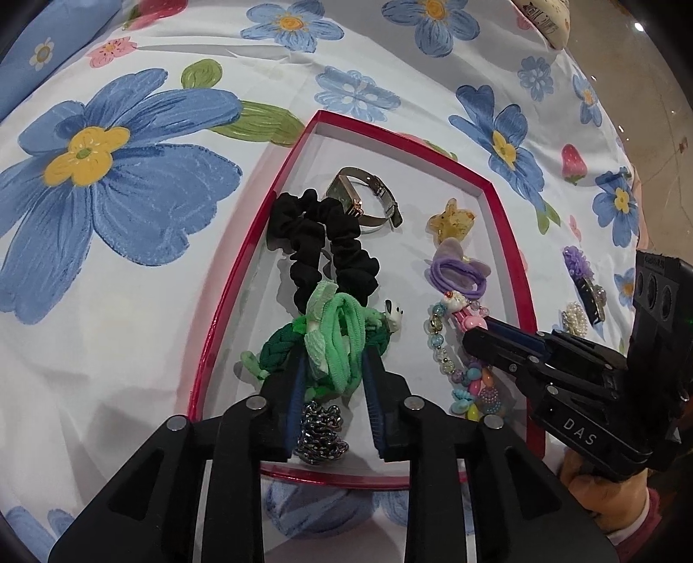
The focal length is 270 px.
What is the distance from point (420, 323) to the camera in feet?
0.548

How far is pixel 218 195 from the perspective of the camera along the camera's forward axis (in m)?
0.155

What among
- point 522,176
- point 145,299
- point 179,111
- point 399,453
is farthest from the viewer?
point 522,176

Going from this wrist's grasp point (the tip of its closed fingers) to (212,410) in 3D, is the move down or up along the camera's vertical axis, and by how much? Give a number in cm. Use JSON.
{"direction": "down", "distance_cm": 2.2}

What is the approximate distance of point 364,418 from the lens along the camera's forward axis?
12.8 cm

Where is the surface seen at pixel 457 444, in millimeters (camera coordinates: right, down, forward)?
(36, 47, 62)

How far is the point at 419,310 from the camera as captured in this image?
0.172m

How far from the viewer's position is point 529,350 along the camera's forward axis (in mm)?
124

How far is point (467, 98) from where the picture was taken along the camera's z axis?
13.69 inches

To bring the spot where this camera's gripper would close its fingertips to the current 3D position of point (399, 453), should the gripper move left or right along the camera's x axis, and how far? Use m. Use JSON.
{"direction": "right", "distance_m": 0.019}

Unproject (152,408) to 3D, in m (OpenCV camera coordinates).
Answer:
(-0.084, 0.057, 0.093)

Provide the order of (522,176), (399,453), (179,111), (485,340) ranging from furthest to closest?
(522,176)
(179,111)
(485,340)
(399,453)

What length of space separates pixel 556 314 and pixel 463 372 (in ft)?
0.689

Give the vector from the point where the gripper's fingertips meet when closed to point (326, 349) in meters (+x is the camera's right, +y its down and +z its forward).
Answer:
(-0.003, -0.008, -0.021)

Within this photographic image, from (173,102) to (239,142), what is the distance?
9.4cm

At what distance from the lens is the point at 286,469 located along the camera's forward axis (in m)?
0.096

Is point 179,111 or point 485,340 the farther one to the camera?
point 179,111

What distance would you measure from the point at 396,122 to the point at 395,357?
280 millimetres

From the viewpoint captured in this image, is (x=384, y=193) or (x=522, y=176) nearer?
(x=384, y=193)

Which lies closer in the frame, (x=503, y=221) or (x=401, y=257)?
(x=401, y=257)

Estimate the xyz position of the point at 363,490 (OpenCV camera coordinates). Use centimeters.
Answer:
(1.5, 10.4, 10.5)

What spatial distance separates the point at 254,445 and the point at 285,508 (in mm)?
62

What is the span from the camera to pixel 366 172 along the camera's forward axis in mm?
212

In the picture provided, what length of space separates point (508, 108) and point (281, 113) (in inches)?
18.15

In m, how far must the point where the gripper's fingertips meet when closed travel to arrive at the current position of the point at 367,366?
0.032

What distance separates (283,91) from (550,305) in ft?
1.310

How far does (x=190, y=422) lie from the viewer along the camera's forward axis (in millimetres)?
67
